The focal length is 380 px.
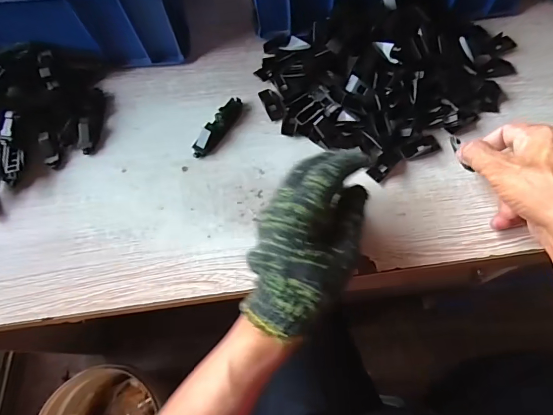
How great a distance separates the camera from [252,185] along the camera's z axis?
1.317 ft

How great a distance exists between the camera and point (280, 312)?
0.957 feet

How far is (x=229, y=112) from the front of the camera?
1.402 feet

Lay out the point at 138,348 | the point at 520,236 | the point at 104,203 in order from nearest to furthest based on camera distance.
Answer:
the point at 520,236, the point at 104,203, the point at 138,348

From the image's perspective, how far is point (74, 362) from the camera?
1.077 m

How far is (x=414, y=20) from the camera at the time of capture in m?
0.416

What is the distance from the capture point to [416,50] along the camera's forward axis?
40.5cm

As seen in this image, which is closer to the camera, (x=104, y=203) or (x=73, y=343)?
(x=104, y=203)

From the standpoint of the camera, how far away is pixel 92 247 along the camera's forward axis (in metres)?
0.389

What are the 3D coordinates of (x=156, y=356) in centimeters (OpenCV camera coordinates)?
(-40.0, 50.0, 129.1)

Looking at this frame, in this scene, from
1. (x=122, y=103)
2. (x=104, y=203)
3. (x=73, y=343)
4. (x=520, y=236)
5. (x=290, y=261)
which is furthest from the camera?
(x=73, y=343)

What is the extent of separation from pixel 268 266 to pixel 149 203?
16.7 centimetres

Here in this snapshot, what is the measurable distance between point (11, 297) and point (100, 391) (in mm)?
684

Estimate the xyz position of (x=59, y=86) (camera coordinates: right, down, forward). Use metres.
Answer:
(-0.240, -0.135, 0.432)

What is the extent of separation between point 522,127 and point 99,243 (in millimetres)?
423

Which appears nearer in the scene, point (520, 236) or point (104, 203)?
point (520, 236)

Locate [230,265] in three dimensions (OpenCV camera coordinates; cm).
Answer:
(-4.4, 5.6, 36.9)

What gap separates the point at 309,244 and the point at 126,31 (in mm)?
317

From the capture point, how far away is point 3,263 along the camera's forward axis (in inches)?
15.34

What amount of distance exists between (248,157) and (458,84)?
0.790ft

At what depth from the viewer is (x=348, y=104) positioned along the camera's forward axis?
40.5 centimetres

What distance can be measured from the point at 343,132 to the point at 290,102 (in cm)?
7.1

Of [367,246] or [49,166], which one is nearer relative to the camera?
[367,246]
